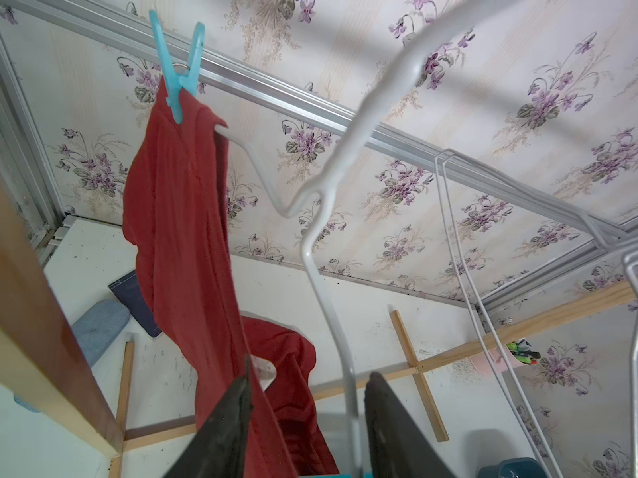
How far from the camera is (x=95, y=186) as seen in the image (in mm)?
499

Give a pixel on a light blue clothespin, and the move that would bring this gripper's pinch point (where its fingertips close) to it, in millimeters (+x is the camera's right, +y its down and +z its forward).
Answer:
(176,79), offset (-87, -144, 70)

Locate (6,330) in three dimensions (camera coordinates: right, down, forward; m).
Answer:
(-0.086, 0.023, 0.070)

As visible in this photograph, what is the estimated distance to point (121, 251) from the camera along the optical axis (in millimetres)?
525

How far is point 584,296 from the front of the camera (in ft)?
1.33

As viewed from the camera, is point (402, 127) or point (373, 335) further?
point (373, 335)

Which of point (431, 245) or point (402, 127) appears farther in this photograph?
point (431, 245)

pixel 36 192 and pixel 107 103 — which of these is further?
pixel 36 192

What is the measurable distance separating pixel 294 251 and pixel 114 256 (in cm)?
37.8

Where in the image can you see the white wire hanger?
(346, 352)

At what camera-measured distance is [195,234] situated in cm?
14.9

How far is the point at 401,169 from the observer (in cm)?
52.7

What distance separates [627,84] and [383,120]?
0.37 meters

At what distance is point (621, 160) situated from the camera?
1.741ft

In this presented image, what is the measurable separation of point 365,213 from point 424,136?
194 millimetres

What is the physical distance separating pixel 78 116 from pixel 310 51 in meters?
0.37

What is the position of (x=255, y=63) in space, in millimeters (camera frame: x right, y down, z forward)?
(-90, -231, 371)

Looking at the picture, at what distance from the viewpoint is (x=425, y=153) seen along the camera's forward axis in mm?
440

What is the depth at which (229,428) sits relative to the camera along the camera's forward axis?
7.2cm
